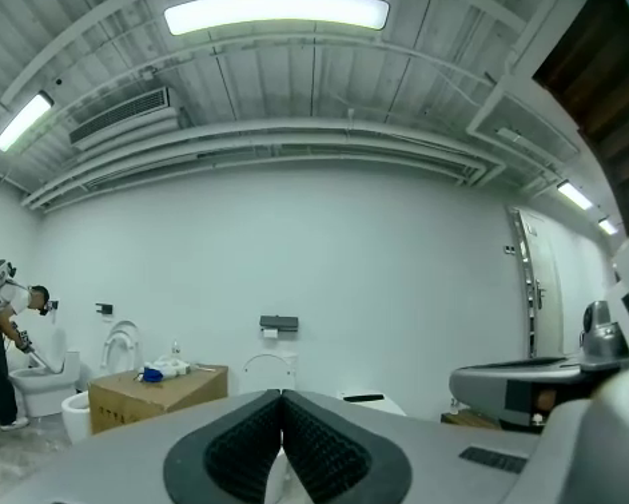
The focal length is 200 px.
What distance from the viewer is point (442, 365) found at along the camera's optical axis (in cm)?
147.6

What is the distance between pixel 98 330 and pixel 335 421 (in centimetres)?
258.4

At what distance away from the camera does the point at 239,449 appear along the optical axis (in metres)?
0.05

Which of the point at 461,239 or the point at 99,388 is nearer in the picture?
the point at 99,388

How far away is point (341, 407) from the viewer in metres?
0.08

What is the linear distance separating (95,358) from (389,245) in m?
3.13

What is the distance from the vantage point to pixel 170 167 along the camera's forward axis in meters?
1.79

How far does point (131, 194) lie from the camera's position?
5.732ft

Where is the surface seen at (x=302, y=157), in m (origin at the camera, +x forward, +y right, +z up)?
(1.831, -0.091, 0.876)

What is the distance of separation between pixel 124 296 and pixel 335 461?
2.27 meters

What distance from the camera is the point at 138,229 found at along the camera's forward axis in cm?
161.4

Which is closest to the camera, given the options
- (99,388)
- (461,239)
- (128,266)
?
(99,388)

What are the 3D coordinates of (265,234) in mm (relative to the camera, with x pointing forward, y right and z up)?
(1672, -409, 153)

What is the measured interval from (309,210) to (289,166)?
1.728 ft

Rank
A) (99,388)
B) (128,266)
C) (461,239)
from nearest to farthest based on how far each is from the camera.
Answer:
(99,388) < (128,266) < (461,239)

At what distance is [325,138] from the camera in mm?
1680

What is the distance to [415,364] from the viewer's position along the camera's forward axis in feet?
4.80

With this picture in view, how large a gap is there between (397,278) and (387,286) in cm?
11.3

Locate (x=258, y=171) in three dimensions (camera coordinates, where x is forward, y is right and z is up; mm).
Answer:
(1882, -516, 789)

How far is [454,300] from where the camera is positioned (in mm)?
1669

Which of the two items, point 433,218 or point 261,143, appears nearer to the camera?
point 261,143

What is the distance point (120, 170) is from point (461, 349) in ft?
12.57

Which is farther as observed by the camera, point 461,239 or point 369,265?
point 461,239
